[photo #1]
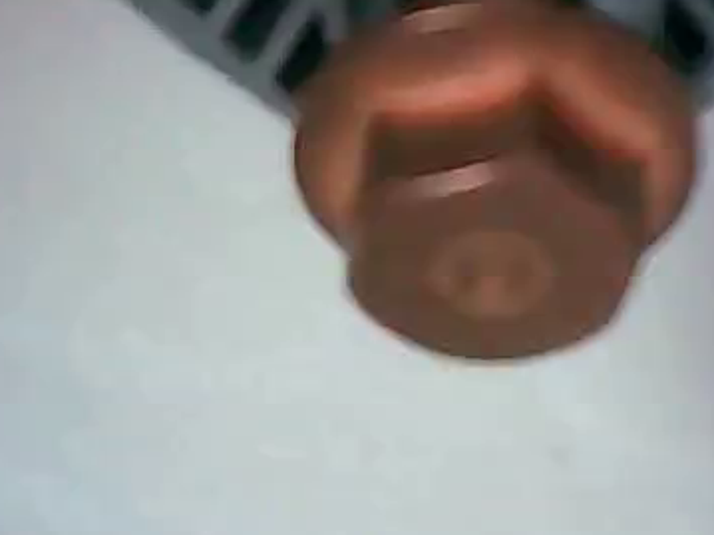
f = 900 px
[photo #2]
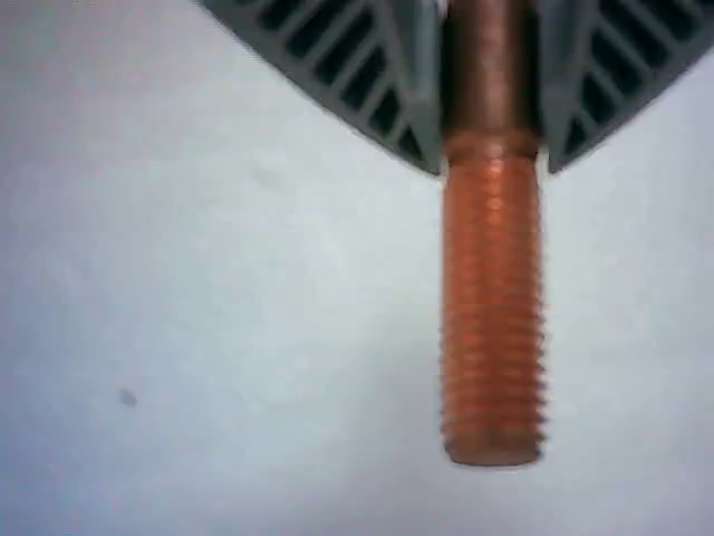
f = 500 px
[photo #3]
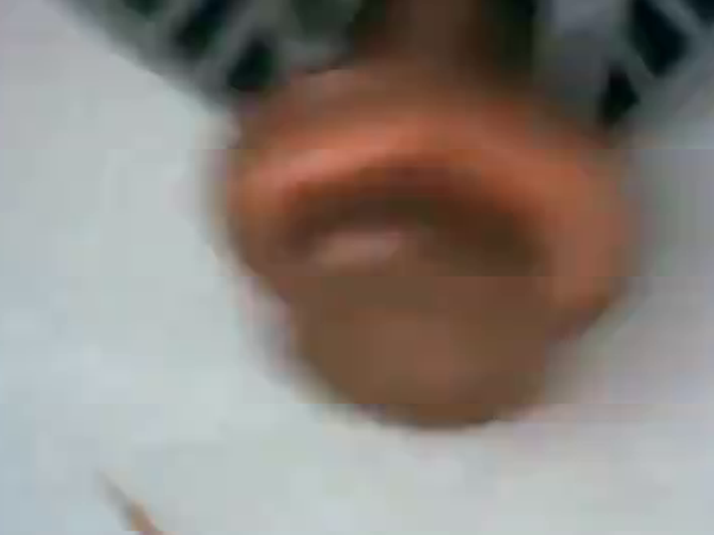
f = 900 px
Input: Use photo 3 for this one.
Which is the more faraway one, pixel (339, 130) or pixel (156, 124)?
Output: Pixel (156, 124)
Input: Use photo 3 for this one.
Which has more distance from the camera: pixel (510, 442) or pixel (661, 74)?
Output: Pixel (510, 442)
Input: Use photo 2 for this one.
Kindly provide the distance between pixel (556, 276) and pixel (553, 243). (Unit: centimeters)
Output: About 1.2 cm
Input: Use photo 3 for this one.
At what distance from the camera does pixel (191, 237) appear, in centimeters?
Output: About 12.2 cm
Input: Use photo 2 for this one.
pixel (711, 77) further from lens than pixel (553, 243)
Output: No
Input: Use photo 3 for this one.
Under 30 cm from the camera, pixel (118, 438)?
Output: Yes
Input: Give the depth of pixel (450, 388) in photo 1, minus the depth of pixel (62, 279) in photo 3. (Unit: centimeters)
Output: 9.1 cm
